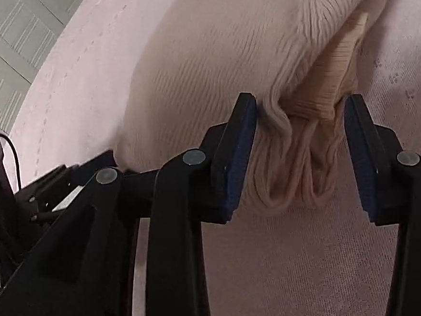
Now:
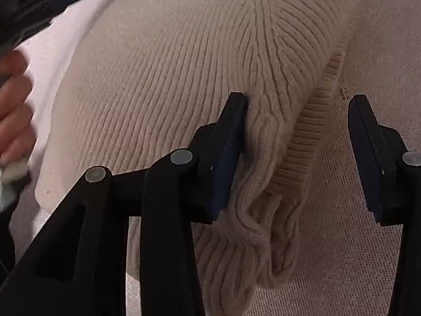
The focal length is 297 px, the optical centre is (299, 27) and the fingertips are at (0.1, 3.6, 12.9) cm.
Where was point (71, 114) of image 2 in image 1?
[148, 91]
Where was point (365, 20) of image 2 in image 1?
[388, 9]
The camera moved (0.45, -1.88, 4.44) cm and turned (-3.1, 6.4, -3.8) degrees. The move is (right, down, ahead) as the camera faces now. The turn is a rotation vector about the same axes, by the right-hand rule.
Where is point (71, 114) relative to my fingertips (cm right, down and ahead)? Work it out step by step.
In image 1: (148, 91)
Lens distortion: too large to triangulate
Estimated depth ≈ 13.0 cm
Right of the camera ≈ -13.3 cm
Down from the camera ≈ 5.1 cm
Offset = (right, down, depth) - fingertips = (-13.3, 5.1, 13.0) - (0.1, 3.6, 12.9) = (-13.4, 1.5, 0.1) cm
Would the fingertips close on that exact spot? no
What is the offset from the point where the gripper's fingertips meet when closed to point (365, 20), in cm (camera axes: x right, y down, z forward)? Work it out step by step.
In image 1: (388, 9)
Lens distortion: small
Corrected for the turn = (388, 9) rotated by (3.1, -6.4, 3.8) degrees = (355, -2)
Shift in y = -2 - 20 = -22 px
Pixels from centre = -2 - 27 = -29 px
Depth = (focal length × move down - pixels from centre × move ahead) / shift = (297 × (-1.88) - (-29) × 4.44) / (-22) = (-558.36 - (-128.76)) / (-22) = -429.6 / (-22) = 19.5 cm
Right of the camera = (x - centre x) × depth / focal length = (365 - 299) × 19.5 / 297 = 4.3 cm
Down from the camera = (y - centre y) × depth / focal length = (20 - 27) × 19.5 / 297 = -0.5 cm
Offset = (right, down, depth) - fingertips = (4.3, -0.5, 19.5) - (0.1, 3.6, 12.9) = (4.2, -4.1, 6.6) cm
Would the fingertips close on that exact spot? no
